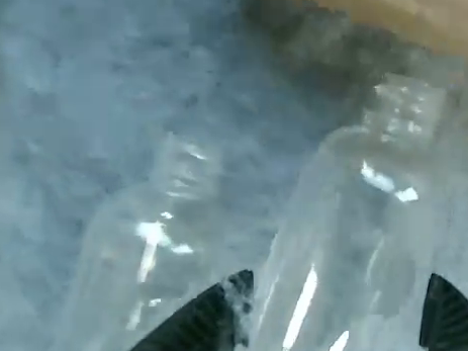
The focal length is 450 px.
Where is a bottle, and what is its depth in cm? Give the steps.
Location: (352, 247)
Edge pixels: (274, 240), (408, 297)
Apparent size = √((408 − 274)² + (297 − 240)²) = 146 px
Real size ≈ 4.6 cm
Depth = focal length × real size / apparent size = 450 × 4.6 / 146 = 14.2 cm
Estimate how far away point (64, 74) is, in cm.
14.8
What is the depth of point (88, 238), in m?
0.156
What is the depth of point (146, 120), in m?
0.148
